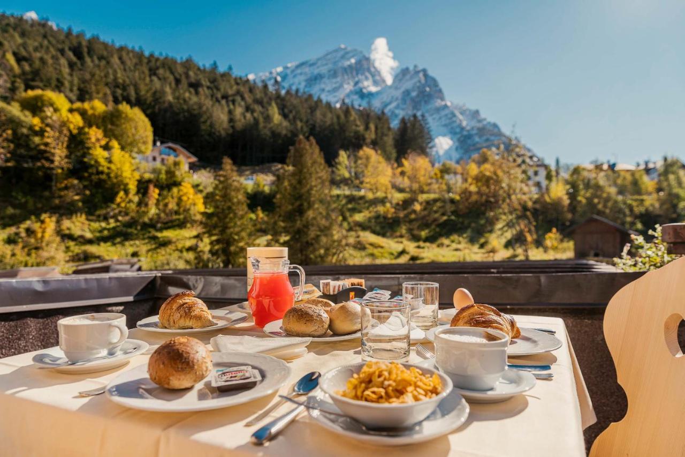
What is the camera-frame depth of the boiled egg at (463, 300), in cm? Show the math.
Opposite edges: (453, 304), (472, 296)
True span parallel to the image plane ≈ 6.3 cm
Apparent span = √((472 − 453)² + (304 − 296)²) = 21 px
Focal length ≈ 400 px
Depth = focal length × true span / apparent span = 400 × 6.3 / 21 = 120.0 cm
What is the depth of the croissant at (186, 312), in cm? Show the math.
Opposite edges: (158, 314), (212, 314)
True span parallel to the image plane ≈ 14.8 cm
Apparent span = 212 − 158 = 54 px
Depth = focal length × true span / apparent span = 400 × 14.8 / 54 = 109.6 cm
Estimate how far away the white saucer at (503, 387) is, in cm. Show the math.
Opposite edges: (466, 399), (533, 374)
True span parallel to the image plane ≈ 11.2 cm
Apparent span = √((533 − 466)² + (399 − 374)²) = 72 px
Depth = focal length × true span / apparent span = 400 × 11.2 / 72 = 62.2 cm
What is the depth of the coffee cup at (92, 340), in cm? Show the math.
Opposite edges: (58, 341), (128, 330)
True span parallel to the image plane ≈ 13.8 cm
Apparent span = √((128 − 58)² + (341 − 330)²) = 71 px
Depth = focal length × true span / apparent span = 400 × 13.8 / 71 = 77.7 cm
